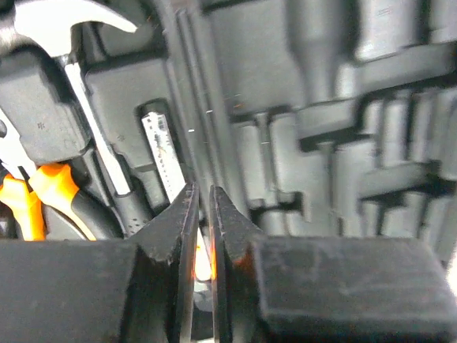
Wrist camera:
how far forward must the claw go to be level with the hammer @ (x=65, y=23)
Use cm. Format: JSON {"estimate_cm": 4.7}
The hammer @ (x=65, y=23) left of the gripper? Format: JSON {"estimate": true}
